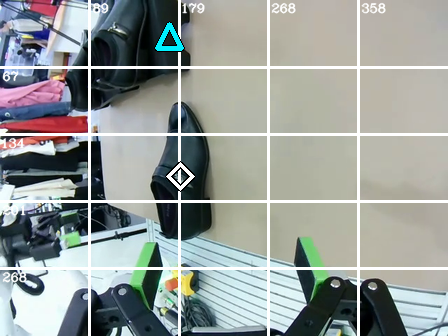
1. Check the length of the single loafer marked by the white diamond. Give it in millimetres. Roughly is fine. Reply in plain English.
Around 274 millimeters, longest side.
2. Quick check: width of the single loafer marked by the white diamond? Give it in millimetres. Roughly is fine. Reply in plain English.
I'd estimate 104 millimeters.
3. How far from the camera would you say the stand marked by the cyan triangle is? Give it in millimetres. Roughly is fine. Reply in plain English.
The stand marked by the cyan triangle sits about 464 millimeters away.
